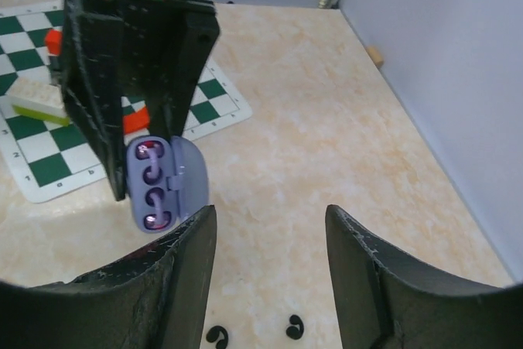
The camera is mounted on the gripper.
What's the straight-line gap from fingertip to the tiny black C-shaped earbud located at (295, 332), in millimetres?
304mm
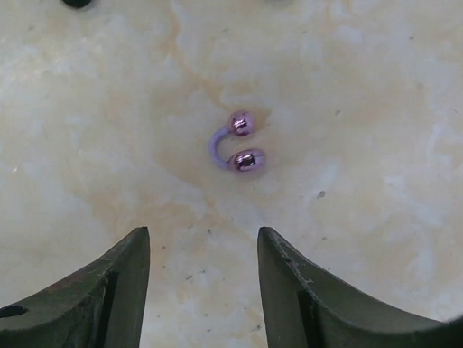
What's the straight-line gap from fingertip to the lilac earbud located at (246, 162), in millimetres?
63mm
